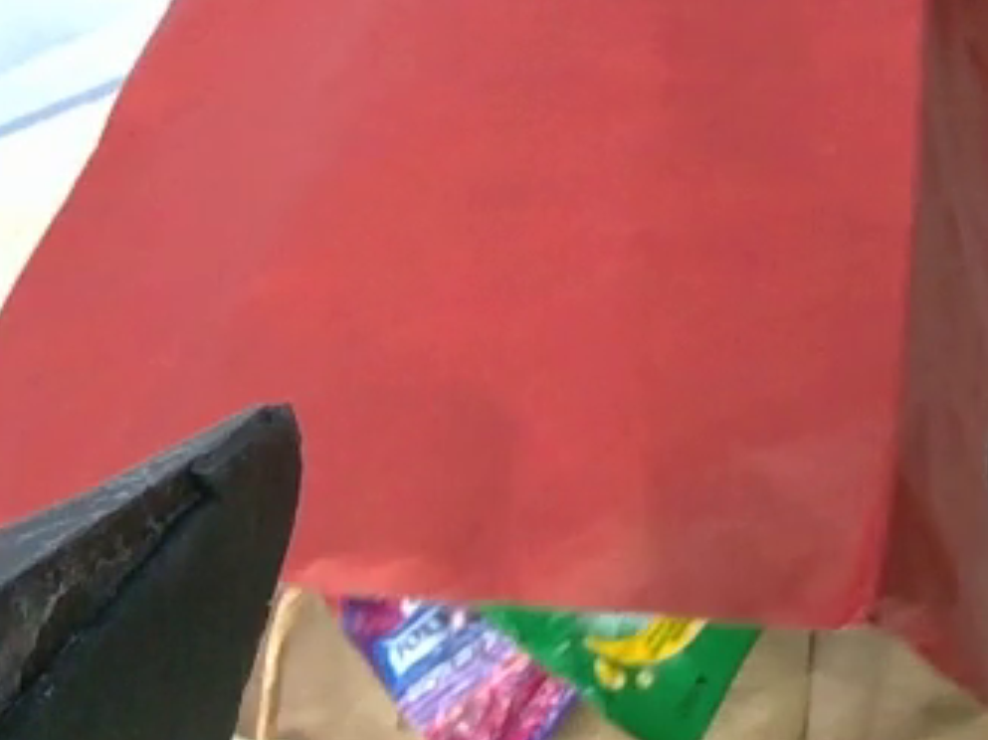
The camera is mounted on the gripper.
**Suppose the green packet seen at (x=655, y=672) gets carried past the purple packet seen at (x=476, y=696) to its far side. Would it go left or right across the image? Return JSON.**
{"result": "left"}

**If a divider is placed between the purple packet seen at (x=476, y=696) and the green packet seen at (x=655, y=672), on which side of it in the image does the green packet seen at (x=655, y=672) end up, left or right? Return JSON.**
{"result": "right"}

